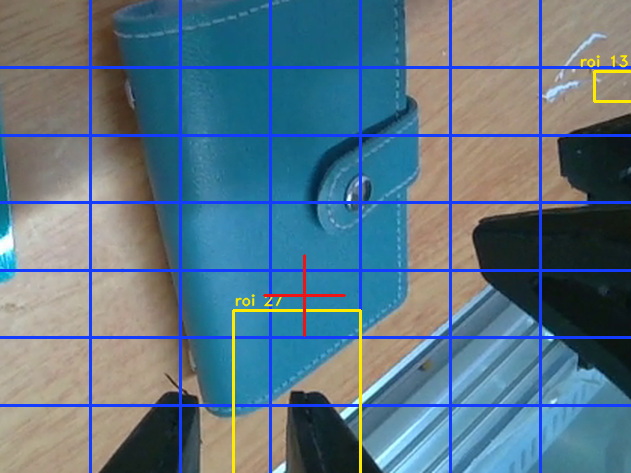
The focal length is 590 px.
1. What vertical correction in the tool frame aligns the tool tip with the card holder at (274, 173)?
up by 2.2 centimeters
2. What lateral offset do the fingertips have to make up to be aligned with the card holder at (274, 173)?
right by 0.7 centimeters
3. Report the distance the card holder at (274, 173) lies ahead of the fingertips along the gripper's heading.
5.4 centimeters
